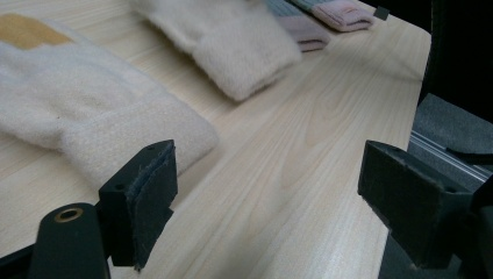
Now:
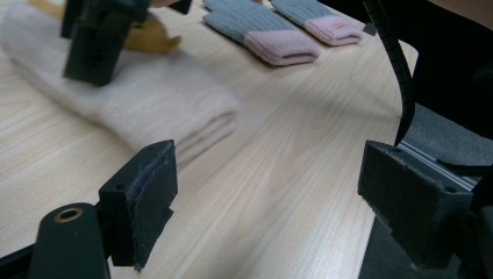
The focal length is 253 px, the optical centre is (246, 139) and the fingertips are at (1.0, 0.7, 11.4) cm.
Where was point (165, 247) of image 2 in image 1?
[174, 247]
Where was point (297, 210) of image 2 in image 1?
[310, 207]
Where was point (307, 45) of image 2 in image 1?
[316, 32]
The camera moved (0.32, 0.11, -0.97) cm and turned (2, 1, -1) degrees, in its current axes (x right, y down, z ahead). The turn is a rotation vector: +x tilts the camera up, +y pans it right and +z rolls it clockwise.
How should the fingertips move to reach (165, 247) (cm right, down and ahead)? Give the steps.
In image 1: (174, 247)
Lens distortion: small
Without the rotation = (174, 247) rotated by (-2, -1, 1) degrees = (166, 257)
Parallax in y = 257 − 247 = 10 px
Pixels from centre = 257 − 139 = 118 px
Depth = (focal length × move down − pixels from centre × move ahead) / parallax = (253 × 0.11 − 118 × (-0.97)) / 10 = (27.83 − (-114.46)) / 10 = 142.29 / 10 = 14.2 cm
Right of the camera = (x − centre x) × depth / focal length = (165 − 246) × 14.2 / 253 = -4.5 cm
Down from the camera = (y − centre y) × depth / focal length = (247 − 139) × 14.2 / 253 = 6.1 cm
From the fingertips = (right, down, depth) − fingertips = (-4.5, 6.1, 14.2) − (1.0, 0.7, 11.4) = (-5.5, 5.4, 2.8) cm
Between the fingers? no
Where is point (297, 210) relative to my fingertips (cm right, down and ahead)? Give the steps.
In image 1: (310, 207)
Lens distortion: small
Without the rotation = (310, 207) rotated by (-2, -1, 1) degrees = (305, 217)
Parallax in x = 305 − 297 = 8 px, too small to triangulate
Depth by eye ≈ 16.4 cm
Right of the camera = (x − centre x) × depth / focal length = (297 − 246) × 16.4 / 253 = 3.3 cm
Down from the camera = (y − centre y) × depth / focal length = (210 − 139) × 16.4 / 253 = 4.6 cm
From the fingertips = (right, down, depth) − fingertips = (3.3, 4.6, 16.4) − (1.0, 0.7, 11.4) = (2.3, 3.9, 5.0) cm
Between the fingers? no
